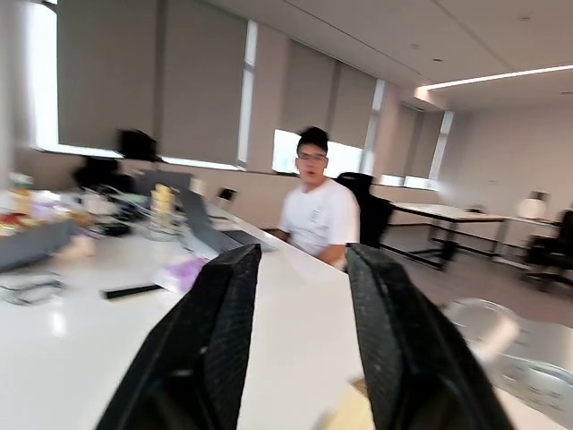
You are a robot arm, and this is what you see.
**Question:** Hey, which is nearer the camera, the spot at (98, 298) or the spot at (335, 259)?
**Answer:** spot at (98, 298)

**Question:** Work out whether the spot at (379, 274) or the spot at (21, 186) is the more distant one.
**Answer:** spot at (21, 186)

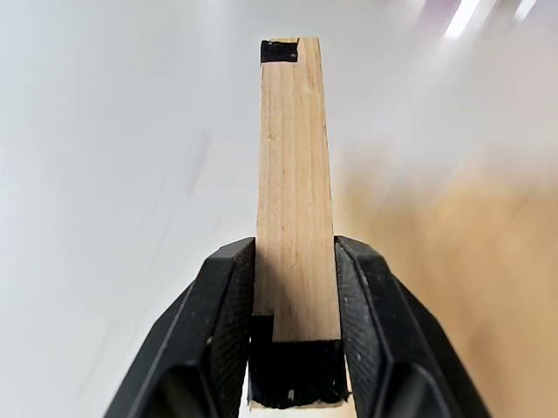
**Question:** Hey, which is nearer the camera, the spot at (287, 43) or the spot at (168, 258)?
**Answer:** spot at (287, 43)

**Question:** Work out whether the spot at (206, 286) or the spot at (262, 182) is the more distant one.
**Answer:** spot at (262, 182)

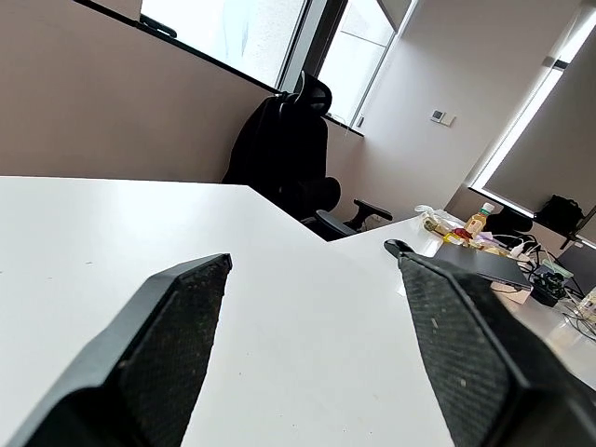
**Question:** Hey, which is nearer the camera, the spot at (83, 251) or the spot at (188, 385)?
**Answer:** spot at (188, 385)

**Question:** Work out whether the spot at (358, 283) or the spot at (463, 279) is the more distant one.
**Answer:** spot at (358, 283)

